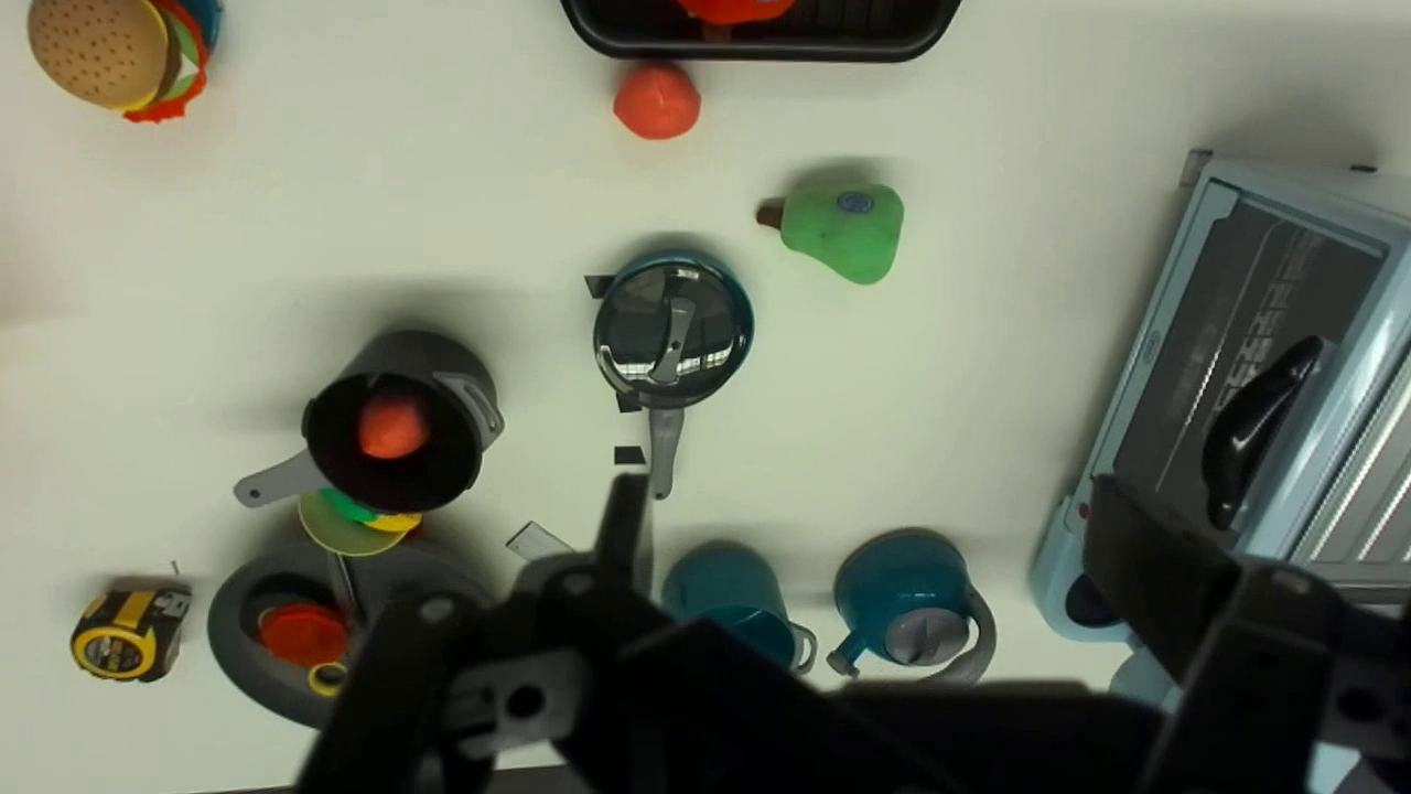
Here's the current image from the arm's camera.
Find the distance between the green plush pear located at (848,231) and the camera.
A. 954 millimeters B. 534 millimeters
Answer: B.
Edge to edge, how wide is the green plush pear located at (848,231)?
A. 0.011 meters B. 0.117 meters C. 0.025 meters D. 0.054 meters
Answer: D.
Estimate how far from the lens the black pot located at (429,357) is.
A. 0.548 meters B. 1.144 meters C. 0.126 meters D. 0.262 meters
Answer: A.
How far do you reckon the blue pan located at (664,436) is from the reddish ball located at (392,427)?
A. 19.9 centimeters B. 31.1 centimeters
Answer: A.
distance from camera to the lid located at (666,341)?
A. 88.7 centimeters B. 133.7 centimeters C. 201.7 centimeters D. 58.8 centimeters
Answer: D.
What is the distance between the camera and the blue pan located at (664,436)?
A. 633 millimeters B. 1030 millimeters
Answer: A.
